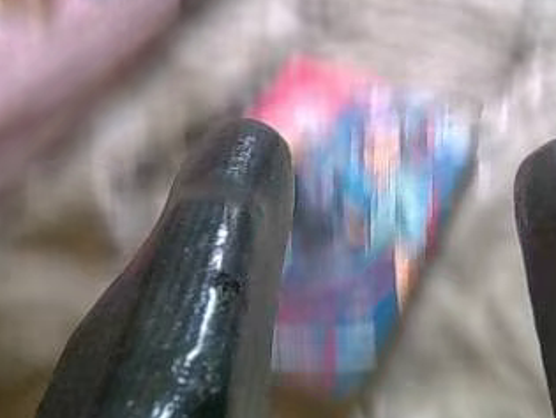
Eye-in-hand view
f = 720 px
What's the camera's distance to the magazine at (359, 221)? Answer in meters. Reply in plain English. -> Its depth is about 0.435 meters.
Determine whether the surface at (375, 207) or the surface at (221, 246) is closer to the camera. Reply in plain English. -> The surface at (221, 246) is the nearer one.
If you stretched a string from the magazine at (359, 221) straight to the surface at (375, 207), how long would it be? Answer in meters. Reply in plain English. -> The distance is about 0.015 meters.
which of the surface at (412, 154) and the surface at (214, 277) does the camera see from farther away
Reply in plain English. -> Farther: the surface at (412, 154)
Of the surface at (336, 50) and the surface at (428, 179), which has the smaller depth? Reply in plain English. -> Closer: the surface at (428, 179)
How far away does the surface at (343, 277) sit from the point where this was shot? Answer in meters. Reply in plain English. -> Around 0.411 meters.
